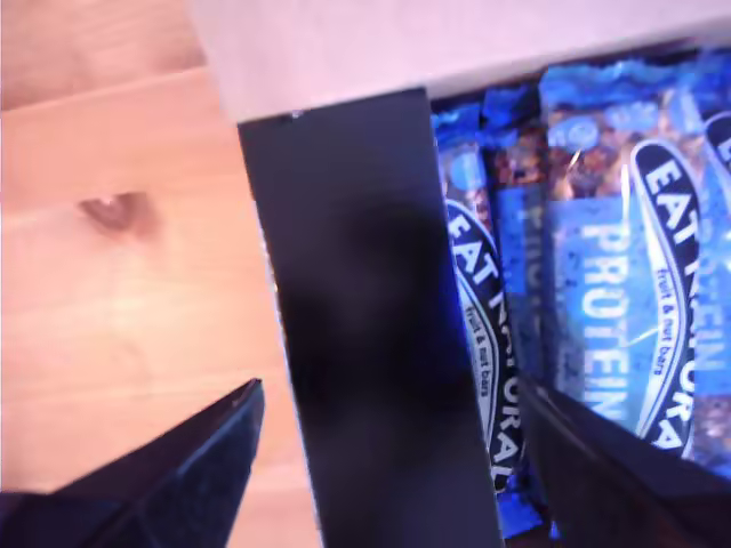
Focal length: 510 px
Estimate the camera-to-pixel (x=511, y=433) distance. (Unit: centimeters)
16.1
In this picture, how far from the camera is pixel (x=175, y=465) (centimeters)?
8.9
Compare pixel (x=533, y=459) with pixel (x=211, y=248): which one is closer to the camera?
pixel (x=533, y=459)
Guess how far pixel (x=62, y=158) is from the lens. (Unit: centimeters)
24.2
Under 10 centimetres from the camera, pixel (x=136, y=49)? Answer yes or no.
No
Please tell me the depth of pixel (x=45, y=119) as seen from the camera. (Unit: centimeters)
24.2
